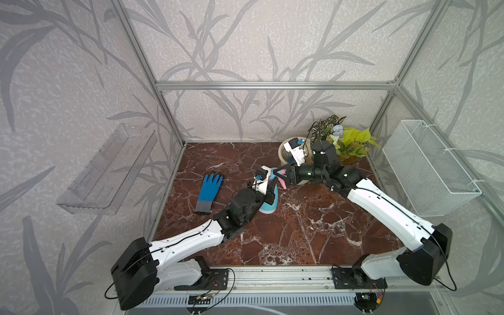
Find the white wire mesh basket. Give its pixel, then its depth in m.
(435, 186), 0.622 m
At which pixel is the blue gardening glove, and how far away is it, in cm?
(211, 185), 100.9 cm
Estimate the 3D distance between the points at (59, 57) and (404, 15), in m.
1.18
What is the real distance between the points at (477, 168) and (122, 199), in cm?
114.0
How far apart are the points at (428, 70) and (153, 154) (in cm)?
130.9
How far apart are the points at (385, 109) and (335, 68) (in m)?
0.38
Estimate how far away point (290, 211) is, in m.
0.94
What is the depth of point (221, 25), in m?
0.79
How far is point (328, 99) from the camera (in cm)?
105.2
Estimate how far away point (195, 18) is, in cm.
76.6
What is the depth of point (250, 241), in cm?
84.8
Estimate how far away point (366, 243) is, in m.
0.84
